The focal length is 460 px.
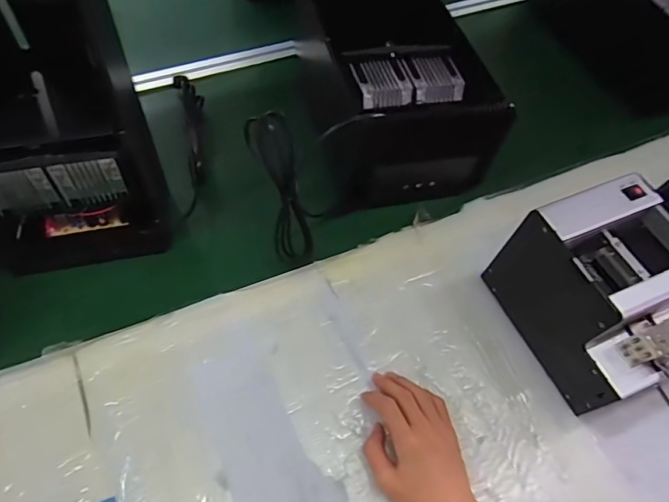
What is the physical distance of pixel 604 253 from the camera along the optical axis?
1.551ft

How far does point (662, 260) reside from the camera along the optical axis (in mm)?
475

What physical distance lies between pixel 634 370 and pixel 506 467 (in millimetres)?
151

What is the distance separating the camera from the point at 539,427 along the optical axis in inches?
19.09

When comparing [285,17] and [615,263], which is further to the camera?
[285,17]

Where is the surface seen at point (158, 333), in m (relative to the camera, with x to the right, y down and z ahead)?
(-0.196, 0.092, 0.497)

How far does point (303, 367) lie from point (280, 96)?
1.397 ft

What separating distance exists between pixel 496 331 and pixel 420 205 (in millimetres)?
183

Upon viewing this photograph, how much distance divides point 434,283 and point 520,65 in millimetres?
432

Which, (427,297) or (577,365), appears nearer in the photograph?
(577,365)

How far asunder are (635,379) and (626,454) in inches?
3.86

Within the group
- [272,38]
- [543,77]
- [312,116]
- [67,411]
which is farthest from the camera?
[272,38]

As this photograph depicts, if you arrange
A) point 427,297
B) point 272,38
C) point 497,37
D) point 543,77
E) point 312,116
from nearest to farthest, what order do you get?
point 427,297 → point 312,116 → point 543,77 → point 497,37 → point 272,38

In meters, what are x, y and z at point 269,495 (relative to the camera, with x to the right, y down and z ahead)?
(-0.063, 0.232, 0.426)

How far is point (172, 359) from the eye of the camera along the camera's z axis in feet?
1.58

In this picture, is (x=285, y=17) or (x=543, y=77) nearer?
(x=543, y=77)

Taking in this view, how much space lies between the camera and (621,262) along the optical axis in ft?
1.50

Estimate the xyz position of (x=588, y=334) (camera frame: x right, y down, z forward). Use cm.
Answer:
(23.3, 7.8, 44.3)

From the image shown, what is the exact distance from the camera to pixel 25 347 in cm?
53.5

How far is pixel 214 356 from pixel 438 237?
30.6cm

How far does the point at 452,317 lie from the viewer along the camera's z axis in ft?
1.78

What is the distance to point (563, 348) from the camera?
0.48m

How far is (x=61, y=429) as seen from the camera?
43.8 cm
